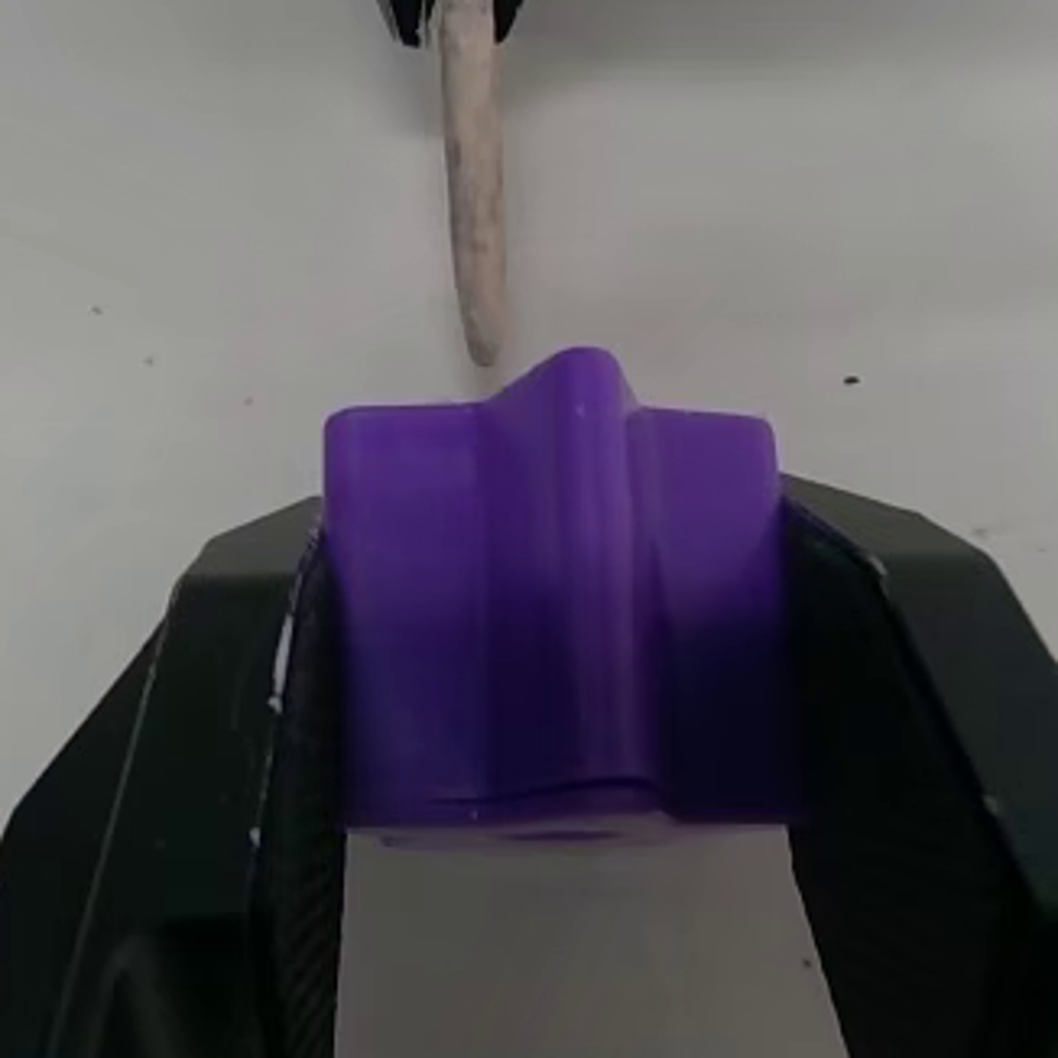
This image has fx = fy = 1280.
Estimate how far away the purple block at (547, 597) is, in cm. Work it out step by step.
Physical size: about 2.9 cm
Opposite edges: (342, 614), (779, 579)
Size in pixels = sqrt((779 - 342)^2 + (614 - 579)^2) = 438 px
Depth = focal length * physical size / size in pixels = 1280 * 2.9 / 438 = 8.5 cm
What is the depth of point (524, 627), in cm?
7.9
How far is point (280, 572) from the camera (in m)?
0.078
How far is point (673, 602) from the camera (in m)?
0.081
